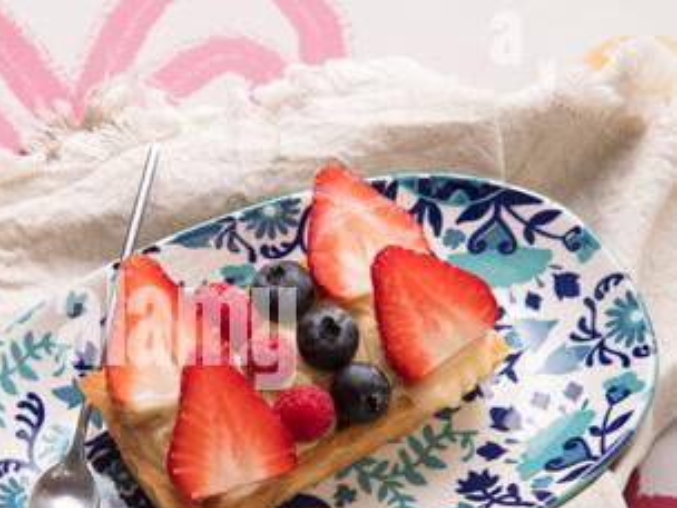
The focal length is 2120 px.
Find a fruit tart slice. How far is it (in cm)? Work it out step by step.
Pixel: (290, 368)
Edges: (116, 444), (473, 275)
Size in the image = sqrt((473 - 116)^2 + (444 - 275)^2) = 395 px
Real size ≈ 10.7 cm
Depth = focal length * real size / size in the image = 2120 * 10.7 / 395 = 57.4 cm
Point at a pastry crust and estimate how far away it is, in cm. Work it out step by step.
Pixel: (308, 457)
Edges: (143, 489), (504, 355)
Size in the image = sqrt((504 - 143)^2 + (489 - 355)^2) = 385 px
Real size ≈ 10.4 cm
Depth = focal length * real size / size in the image = 2120 * 10.4 / 385 = 57.3 cm
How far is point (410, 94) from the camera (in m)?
0.620
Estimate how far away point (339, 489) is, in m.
0.579
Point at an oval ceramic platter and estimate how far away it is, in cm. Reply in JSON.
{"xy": [368, 497], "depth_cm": 57.7}
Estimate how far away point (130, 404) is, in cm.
56.7
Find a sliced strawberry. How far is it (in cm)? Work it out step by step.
Pixel: (148, 337)
Edges: (143, 411), (152, 259)
Size in the image = sqrt((152 - 143)^2 + (411 - 259)^2) = 152 px
Real size ≈ 4.1 cm
Depth = focal length * real size / size in the image = 2120 * 4.1 / 152 = 57.2 cm
